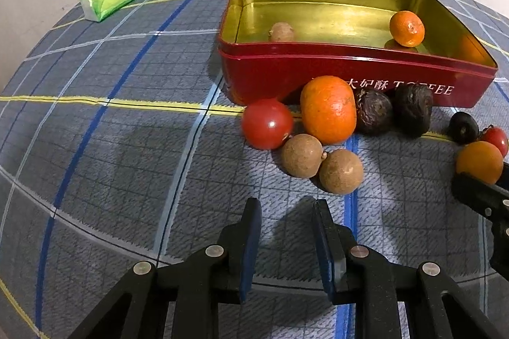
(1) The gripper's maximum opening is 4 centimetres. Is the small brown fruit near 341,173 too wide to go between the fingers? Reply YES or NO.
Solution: NO
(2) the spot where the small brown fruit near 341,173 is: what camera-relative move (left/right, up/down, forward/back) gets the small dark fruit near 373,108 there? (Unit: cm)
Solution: Left 2.8 centimetres, down 3.8 centimetres, back 2.5 centimetres
